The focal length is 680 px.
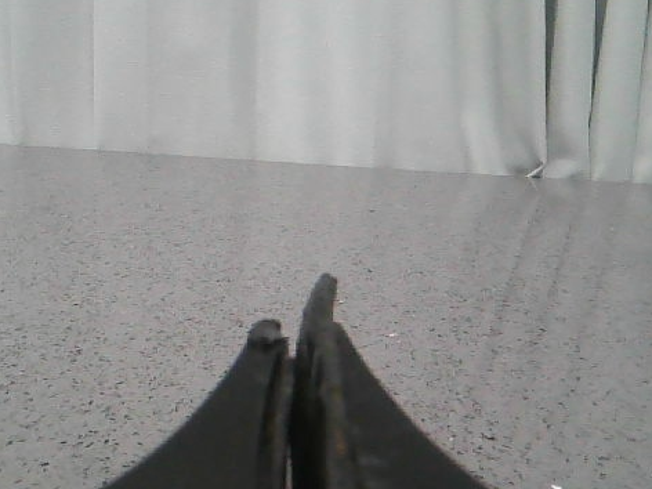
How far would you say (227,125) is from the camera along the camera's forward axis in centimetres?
76.9

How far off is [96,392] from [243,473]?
26.2 centimetres

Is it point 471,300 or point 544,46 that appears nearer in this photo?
point 471,300

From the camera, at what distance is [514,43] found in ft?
2.45

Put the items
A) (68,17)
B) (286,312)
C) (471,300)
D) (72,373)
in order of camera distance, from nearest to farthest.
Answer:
1. (72,373)
2. (286,312)
3. (471,300)
4. (68,17)

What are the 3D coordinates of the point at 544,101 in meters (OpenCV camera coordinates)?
(0.249, -0.163, 0.776)

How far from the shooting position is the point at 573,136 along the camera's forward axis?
791 millimetres

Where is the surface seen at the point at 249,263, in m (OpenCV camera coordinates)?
(-0.054, 0.013, 0.479)

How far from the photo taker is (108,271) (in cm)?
44.6

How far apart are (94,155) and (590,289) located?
0.54 m

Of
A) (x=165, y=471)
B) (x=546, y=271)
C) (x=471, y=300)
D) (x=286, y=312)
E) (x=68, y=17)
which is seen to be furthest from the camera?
(x=68, y=17)

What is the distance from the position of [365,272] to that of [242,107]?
355 millimetres

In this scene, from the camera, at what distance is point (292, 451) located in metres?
0.10

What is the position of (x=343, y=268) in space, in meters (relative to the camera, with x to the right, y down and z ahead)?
(0.012, 0.017, 0.481)

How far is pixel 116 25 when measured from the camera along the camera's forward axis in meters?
0.72

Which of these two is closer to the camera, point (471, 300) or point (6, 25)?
point (471, 300)

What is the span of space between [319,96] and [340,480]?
0.72 metres

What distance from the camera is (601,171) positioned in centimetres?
81.5

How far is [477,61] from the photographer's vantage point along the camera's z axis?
755mm

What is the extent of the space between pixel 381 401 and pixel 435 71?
0.71m

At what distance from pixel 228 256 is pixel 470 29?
16.55 inches

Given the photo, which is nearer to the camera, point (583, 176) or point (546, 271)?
point (546, 271)

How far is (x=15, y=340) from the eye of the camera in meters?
0.35
